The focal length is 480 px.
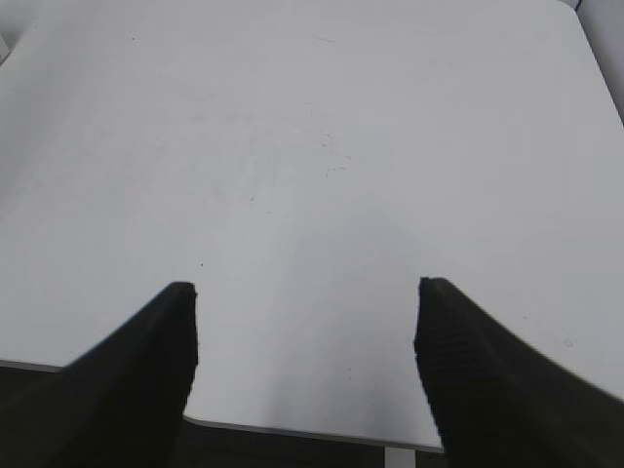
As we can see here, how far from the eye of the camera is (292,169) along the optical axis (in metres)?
0.457

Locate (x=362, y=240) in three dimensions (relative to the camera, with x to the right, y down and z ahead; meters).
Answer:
(0.041, 0.021, 0.411)

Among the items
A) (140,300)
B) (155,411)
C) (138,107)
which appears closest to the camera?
(155,411)

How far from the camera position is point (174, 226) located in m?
0.412

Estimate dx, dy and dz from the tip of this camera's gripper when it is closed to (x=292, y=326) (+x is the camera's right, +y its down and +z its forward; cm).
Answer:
(-1.6, 5.8, 24.1)

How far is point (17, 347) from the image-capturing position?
0.343 m

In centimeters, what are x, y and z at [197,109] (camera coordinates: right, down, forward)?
(-12.2, -11.1, 50.1)

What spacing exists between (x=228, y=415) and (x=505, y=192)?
0.310 m

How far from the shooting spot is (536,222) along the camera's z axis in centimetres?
42.9

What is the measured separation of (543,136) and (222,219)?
1.103 ft

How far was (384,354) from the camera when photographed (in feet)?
1.152

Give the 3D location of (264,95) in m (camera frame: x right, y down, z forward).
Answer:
(-0.054, -0.132, 0.520)

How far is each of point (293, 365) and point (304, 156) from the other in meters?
0.206

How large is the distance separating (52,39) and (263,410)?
49.5cm

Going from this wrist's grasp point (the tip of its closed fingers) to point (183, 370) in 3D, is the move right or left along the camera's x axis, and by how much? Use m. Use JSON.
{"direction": "left", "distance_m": 0.028}

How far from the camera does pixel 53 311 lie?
361 mm

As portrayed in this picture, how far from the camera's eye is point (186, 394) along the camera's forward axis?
0.364 feet

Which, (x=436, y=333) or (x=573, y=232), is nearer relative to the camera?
(x=436, y=333)

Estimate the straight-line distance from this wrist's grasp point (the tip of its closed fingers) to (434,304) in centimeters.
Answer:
3.2

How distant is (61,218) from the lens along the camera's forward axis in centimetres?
41.2

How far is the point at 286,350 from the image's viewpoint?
35.0cm

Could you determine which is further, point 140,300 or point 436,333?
point 140,300

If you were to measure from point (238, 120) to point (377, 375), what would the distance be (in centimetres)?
29.0

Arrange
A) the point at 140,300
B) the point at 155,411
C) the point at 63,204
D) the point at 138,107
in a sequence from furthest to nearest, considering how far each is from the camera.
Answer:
the point at 138,107, the point at 63,204, the point at 140,300, the point at 155,411

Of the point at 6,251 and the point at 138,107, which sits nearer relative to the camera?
the point at 6,251

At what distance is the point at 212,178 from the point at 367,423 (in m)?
0.250

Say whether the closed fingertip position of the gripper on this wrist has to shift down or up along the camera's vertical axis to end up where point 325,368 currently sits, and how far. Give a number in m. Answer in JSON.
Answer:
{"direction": "down", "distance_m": 0.083}
